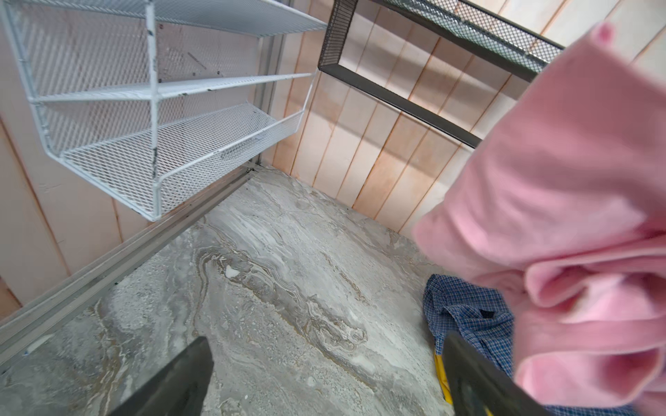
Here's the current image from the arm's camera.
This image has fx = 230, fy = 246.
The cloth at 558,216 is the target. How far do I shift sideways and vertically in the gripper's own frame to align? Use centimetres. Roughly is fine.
It's 12 cm right and 3 cm up.

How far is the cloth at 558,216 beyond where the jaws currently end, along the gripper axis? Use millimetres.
About 47 mm, forward only.

